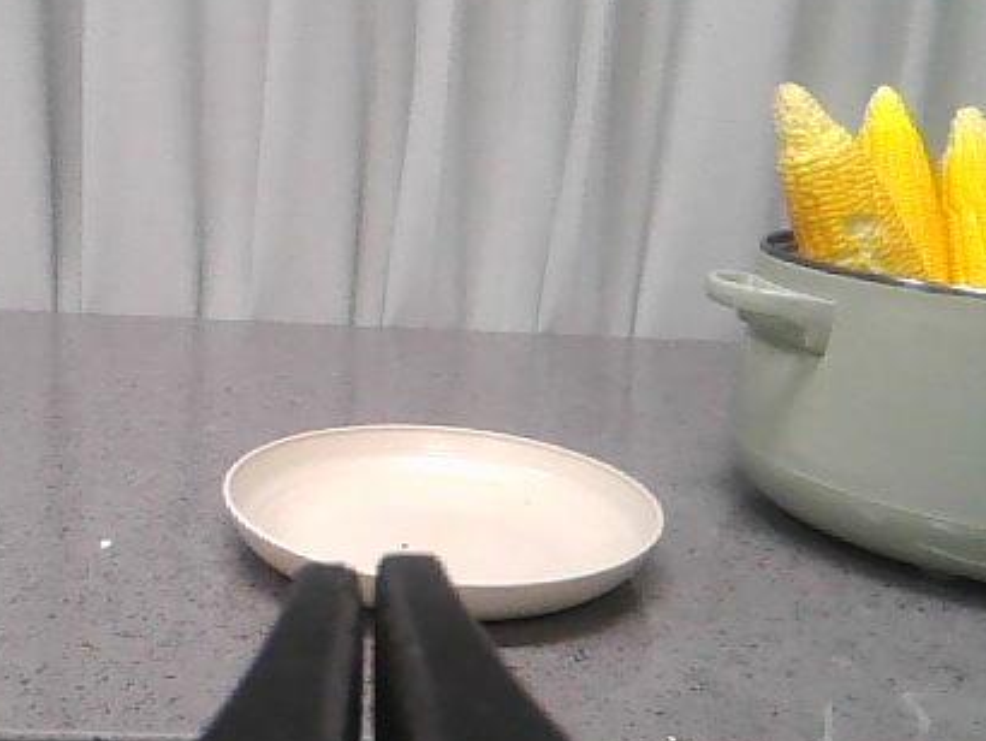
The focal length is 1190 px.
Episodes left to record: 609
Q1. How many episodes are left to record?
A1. 609 episodes

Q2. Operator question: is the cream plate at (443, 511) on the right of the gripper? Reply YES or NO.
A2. YES.

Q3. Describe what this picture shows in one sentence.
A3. A dark two-fingered gripper points toward an empty cream plate on a speckled grey surface, with a pale green pot holding corn cobs to the right and a light grey curtain behind.

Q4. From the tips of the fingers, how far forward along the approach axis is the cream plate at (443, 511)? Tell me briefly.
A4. Around 39.2 centimetres to go.

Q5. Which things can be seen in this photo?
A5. Plate, pot, corn cobs, curtain, countertop, gripper fingers

